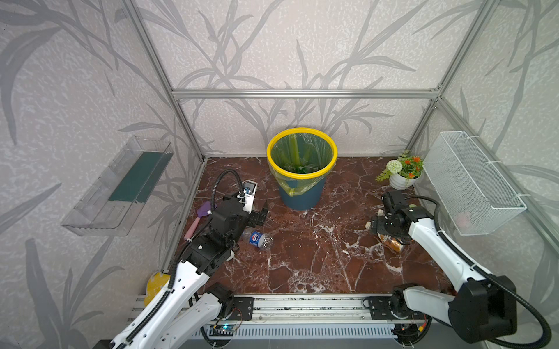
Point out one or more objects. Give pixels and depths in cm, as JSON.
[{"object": "aluminium frame crossbar", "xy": [192, 92], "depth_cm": 97.3}, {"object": "blue bin yellow rim", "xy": [300, 159], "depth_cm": 103.6}, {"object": "green plastic bin liner", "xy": [301, 153], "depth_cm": 100.9}, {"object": "potted artificial flower plant", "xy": [401, 172], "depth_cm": 99.9}]
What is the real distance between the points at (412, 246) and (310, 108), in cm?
77.6
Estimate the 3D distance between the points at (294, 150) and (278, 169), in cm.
23.6
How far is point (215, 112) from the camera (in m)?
1.064
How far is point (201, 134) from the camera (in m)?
1.159
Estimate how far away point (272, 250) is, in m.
0.890
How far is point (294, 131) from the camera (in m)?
0.925
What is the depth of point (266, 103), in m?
1.035
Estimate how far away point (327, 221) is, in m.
0.977
